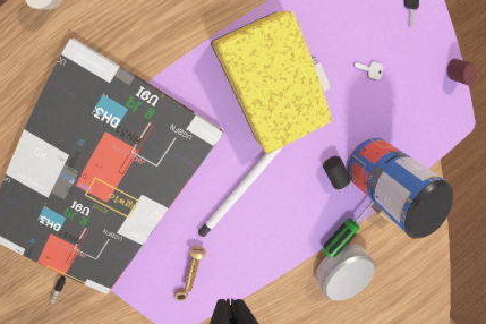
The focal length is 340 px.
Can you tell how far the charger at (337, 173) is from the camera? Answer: It's roughly 0.355 m from the lens.
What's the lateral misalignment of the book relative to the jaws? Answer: Probably 0.118 m to the left.
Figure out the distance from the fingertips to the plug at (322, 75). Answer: Around 0.271 m, I'd say.
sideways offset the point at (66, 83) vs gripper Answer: That's 0.137 m to the left.
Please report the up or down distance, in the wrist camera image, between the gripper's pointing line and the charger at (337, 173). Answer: The charger at (337, 173) is 0.018 m up.
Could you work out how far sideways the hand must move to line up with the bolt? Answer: My estimate is 0.020 m to the left.
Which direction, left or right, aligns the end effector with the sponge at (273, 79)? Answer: Confirmed: right.
